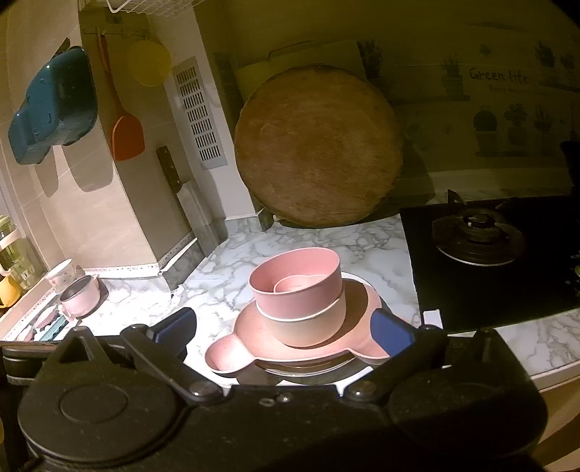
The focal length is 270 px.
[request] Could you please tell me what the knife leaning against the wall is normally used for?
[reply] Cutting or chopping food
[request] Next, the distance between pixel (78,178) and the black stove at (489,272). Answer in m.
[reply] 0.875 metres
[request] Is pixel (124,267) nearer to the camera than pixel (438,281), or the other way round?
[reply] Pixel (438,281)
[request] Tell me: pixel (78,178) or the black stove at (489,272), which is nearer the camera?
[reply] The black stove at (489,272)
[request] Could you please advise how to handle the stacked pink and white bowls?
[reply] Lift them gently and keep them level so the stack does not slide apart.
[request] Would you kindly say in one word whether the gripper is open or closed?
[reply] Open
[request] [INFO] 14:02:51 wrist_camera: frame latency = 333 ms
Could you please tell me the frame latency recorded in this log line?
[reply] 333 ms
